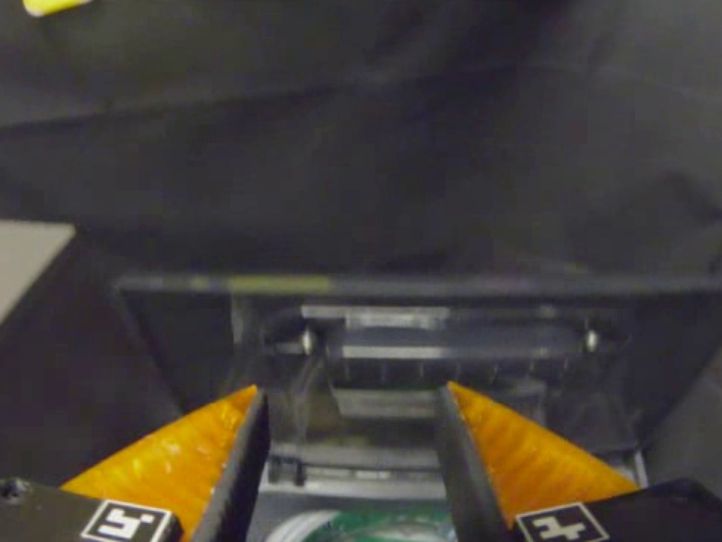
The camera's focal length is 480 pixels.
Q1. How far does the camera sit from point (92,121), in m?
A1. About 0.518 metres from the camera.

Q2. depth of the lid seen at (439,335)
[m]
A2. Around 0.242 metres.

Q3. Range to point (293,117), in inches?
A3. It's 21.2 inches away.

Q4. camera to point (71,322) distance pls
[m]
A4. It's about 0.264 metres away.

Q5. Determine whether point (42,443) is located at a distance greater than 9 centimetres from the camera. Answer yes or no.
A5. Yes.

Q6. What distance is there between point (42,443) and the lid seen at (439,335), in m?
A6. That's roughly 0.251 metres.

